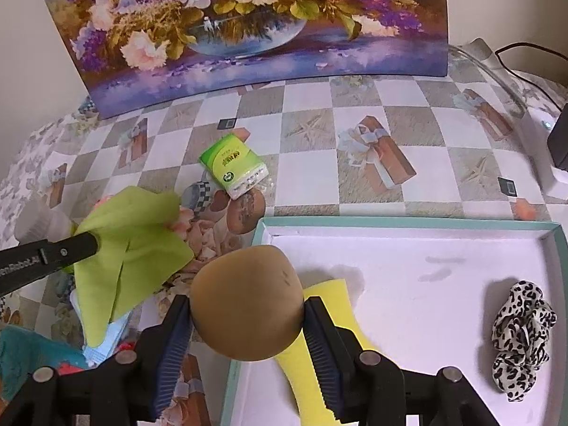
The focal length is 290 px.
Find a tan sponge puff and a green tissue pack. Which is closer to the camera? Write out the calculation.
Tan sponge puff: pixel (245, 301), depth ≈ 10.9 cm
Green tissue pack: pixel (233, 164), depth ≈ 28.5 cm
Depths: 10.9 < 28.5
Answer: tan sponge puff
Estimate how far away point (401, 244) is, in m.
0.216
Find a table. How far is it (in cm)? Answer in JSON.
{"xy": [422, 140], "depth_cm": 25.7}
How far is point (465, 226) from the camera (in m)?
0.187
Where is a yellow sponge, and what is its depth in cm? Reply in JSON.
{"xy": [313, 402], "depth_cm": 15.7}
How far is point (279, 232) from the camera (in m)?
0.250
